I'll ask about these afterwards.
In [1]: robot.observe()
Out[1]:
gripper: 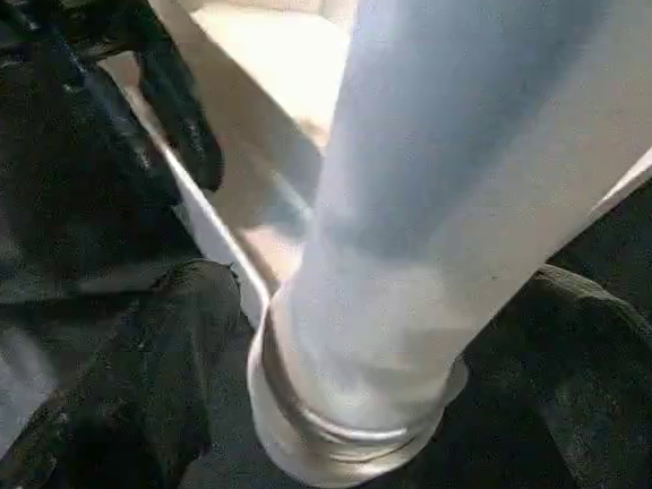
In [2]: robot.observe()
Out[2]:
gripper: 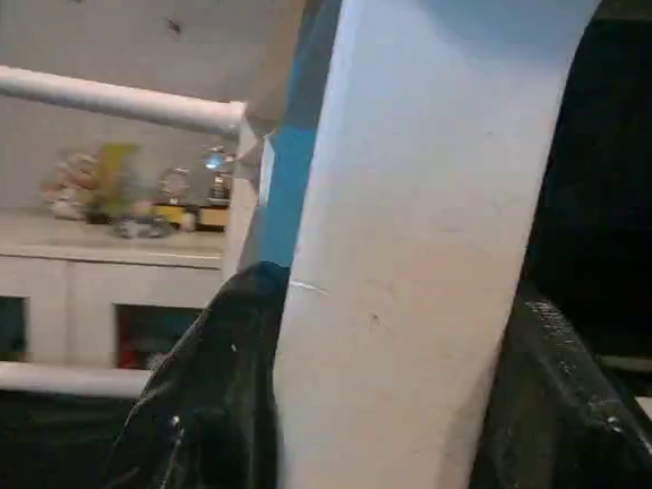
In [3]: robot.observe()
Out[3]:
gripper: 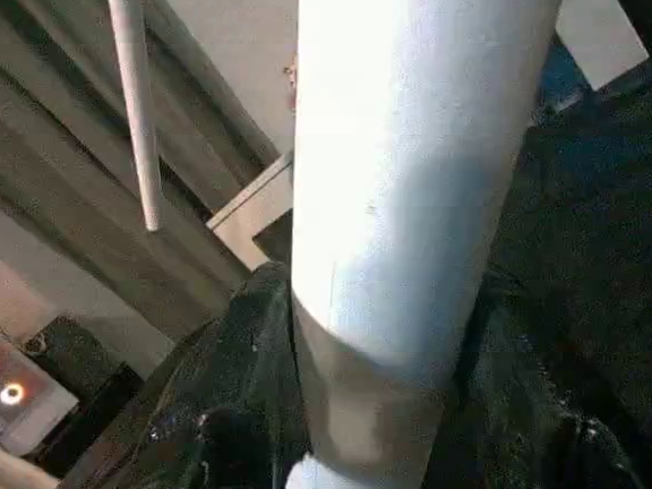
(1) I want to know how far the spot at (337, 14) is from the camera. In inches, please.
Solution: 2.7 in.
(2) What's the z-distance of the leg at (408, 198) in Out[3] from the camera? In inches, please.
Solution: 3.0 in.
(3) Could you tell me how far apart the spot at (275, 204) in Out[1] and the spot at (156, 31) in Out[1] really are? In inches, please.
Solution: 3.5 in.
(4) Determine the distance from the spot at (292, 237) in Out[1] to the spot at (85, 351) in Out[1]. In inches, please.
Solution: 3.7 in.
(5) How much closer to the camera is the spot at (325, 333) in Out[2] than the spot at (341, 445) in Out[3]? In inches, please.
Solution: 1.0 in.
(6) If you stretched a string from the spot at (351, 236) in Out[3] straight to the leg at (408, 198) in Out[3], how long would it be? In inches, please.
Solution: 0.5 in.
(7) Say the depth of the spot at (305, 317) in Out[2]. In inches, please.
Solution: 3.1 in.
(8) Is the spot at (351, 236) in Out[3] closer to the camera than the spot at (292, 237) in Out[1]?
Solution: Yes.
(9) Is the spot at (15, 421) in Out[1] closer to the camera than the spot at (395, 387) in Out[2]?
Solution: No.
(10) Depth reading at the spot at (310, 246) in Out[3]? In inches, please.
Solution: 3.5 in.
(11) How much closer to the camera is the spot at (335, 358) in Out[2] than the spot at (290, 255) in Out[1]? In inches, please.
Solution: 4.9 in.
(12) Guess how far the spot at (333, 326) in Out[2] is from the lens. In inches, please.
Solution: 3.1 in.
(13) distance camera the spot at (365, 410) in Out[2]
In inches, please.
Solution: 3.1 in.
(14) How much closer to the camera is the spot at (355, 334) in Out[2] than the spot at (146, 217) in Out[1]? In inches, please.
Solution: 5.0 in.
